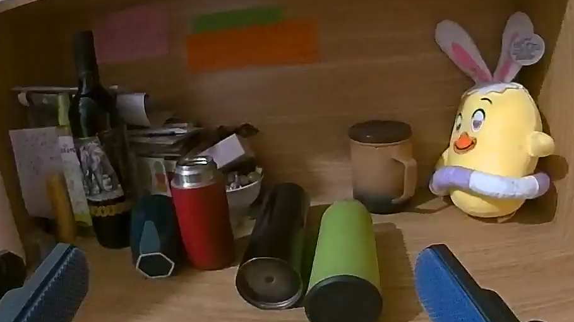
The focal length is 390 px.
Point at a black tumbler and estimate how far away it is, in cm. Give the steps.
Position in the image: (269, 277)
Edge pixels: (248, 244), (303, 247)
Size in pixels = sqrt((303 - 248)**2 + (247 - 244)**2) = 55 px
True size ~ 5.5 cm
Distance = focal length * true size / size in pixels = 390 * 5.5 / 55 = 39.0 cm
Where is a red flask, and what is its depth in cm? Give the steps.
Position in the image: (199, 186)
Edge pixels: (176, 217), (228, 208)
Size in pixels = sqrt((228 - 176)**2 + (217 - 208)**2) = 53 px
True size ~ 5.9 cm
Distance = focal length * true size / size in pixels = 390 * 5.9 / 53 = 43.4 cm
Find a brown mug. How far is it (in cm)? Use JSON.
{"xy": [384, 169], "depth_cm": 49.3}
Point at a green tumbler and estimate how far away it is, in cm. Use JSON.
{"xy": [343, 297], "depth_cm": 29.5}
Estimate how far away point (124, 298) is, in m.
0.392
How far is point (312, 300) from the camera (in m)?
0.301
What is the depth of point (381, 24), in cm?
53.4
